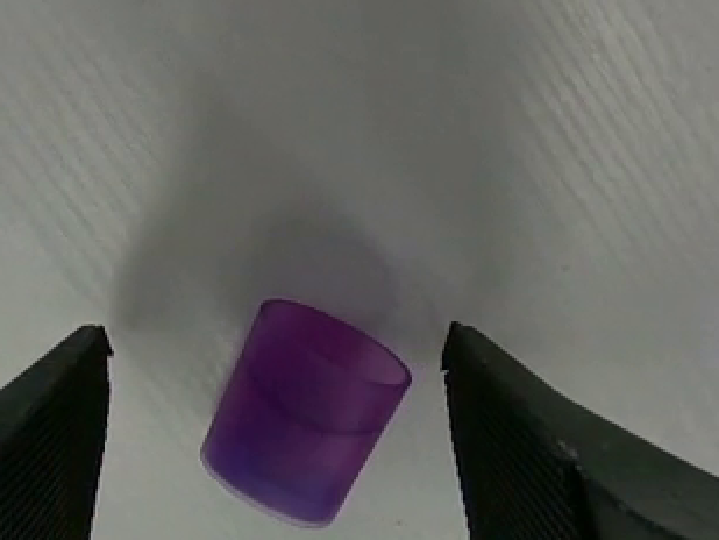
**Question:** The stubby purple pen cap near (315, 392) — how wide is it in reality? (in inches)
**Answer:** 1.0 inches.

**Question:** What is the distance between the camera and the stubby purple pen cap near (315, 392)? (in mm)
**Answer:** 144 millimetres.

